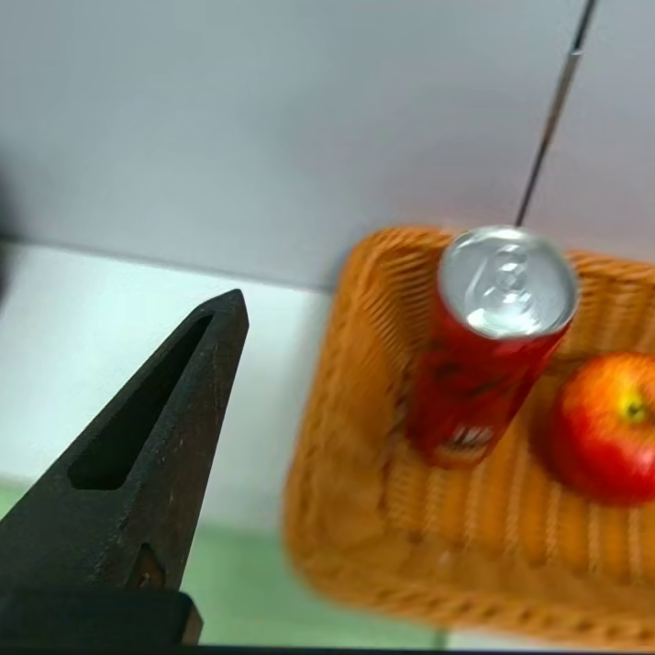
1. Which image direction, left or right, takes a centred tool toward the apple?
Right
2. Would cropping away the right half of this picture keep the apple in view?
No
